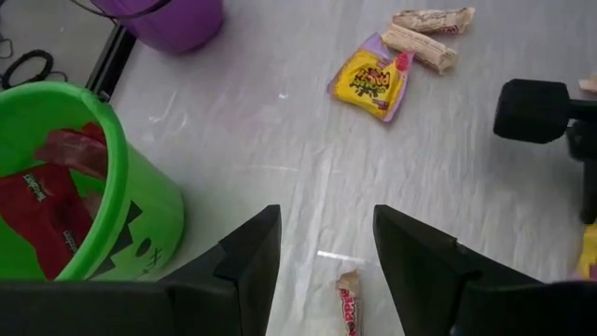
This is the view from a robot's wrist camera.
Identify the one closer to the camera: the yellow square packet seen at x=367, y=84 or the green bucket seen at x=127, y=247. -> The green bucket
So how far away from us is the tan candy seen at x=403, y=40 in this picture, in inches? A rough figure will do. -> 12 in
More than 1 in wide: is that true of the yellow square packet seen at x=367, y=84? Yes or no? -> Yes
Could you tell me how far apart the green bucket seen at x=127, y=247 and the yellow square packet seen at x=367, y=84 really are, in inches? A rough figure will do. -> 10 in
